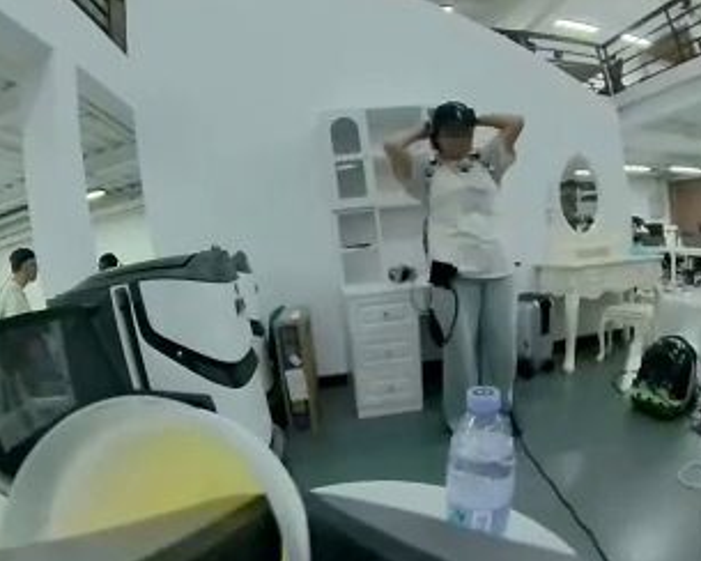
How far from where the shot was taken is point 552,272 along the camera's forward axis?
2.34m

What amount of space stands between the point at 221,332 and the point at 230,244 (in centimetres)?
131.7

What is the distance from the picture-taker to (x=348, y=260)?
2.24 meters

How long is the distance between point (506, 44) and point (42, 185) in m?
3.28

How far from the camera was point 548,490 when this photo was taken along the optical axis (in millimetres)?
1181

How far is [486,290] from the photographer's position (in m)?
1.52

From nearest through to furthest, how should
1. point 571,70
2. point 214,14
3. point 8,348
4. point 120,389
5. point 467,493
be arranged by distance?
point 467,493 → point 8,348 → point 120,389 → point 214,14 → point 571,70

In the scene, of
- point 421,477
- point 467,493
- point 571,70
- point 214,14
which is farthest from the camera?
point 571,70

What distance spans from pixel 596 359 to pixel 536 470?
4.815ft

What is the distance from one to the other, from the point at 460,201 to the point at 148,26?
2.64 metres

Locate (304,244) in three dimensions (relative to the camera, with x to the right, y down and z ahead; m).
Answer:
(-0.309, -0.247, 2.359)

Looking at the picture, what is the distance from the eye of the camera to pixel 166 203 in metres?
2.23

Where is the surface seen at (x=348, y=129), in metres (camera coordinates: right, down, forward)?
(0.004, -0.967, 2.177)

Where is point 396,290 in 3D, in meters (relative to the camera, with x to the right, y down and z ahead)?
(0.251, 0.054, 1.896)

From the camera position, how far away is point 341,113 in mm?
2148

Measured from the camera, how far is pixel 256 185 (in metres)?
2.29

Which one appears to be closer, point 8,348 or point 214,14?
point 8,348

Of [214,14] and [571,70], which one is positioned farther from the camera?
[571,70]

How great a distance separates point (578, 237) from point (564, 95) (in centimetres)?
115.7

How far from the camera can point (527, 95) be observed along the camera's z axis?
2.49m

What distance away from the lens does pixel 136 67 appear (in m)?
2.13

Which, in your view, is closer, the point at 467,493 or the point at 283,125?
the point at 467,493

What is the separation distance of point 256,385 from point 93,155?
11.983 feet
